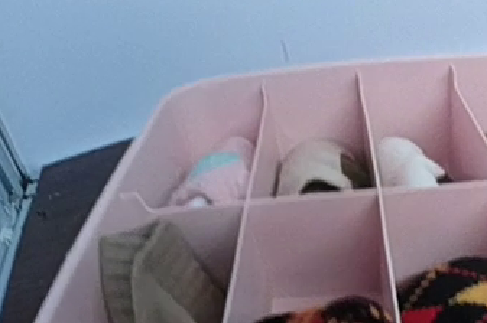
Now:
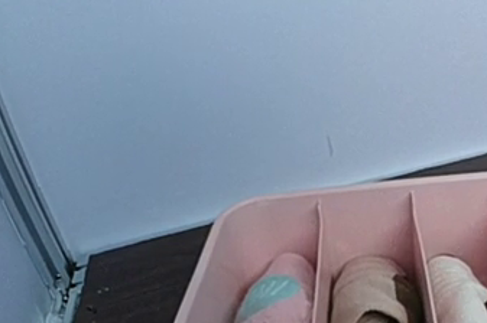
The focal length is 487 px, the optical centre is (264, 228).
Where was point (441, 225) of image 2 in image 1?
[391, 109]
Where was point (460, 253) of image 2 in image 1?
[411, 136]
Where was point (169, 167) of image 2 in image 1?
[122, 75]
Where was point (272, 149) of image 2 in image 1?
[225, 54]
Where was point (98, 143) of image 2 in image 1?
[51, 53]
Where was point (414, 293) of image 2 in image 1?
[361, 169]
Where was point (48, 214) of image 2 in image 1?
[2, 128]
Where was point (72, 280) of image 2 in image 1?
[26, 192]
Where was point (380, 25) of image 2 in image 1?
out of view
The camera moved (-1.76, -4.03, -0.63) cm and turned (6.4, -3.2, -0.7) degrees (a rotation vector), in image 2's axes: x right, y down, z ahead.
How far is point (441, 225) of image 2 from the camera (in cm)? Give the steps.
In image 1: (391, 109)
Lens distortion: too large to triangulate
Depth by eye ~ 30.1 cm
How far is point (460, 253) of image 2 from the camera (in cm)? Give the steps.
In image 1: (411, 136)
Lens distortion: too large to triangulate
Depth by eye ~ 30.6 cm
